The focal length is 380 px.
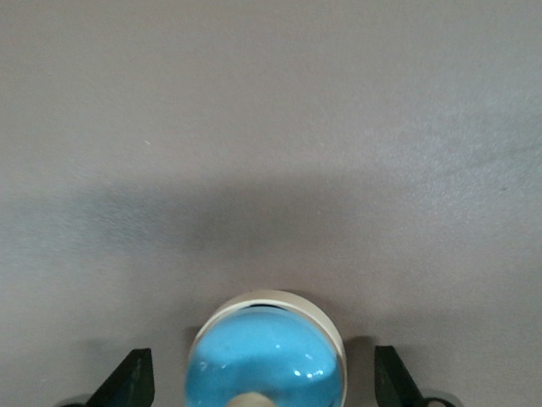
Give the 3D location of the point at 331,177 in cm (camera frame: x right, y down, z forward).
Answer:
(2.5, -1.1, 15.6)

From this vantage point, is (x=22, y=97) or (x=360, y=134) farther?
(x=22, y=97)

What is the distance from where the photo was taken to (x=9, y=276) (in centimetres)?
17.6

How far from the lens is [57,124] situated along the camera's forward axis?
0.564 feet

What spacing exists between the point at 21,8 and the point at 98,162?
0.249 ft

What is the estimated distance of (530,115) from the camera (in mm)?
144

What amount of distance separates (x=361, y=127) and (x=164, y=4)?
0.099 meters

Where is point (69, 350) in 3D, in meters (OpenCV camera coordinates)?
(-0.092, 0.067, 0.173)

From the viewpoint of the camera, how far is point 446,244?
0.149 m

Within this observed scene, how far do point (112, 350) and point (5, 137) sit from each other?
10.7 cm

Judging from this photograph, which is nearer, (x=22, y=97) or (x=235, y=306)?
(x=235, y=306)

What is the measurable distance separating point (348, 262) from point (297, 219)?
28 millimetres

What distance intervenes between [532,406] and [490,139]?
0.363 ft

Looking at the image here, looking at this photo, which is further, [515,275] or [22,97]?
[22,97]

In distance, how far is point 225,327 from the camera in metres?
0.136

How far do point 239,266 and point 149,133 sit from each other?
0.227 ft

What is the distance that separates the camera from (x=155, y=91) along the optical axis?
0.165m

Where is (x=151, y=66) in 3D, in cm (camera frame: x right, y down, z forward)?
(-5.1, -5.9, 16.6)

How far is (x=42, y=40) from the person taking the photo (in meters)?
0.172

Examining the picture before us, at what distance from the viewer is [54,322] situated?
17.4 centimetres

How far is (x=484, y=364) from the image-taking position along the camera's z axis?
5.83 inches
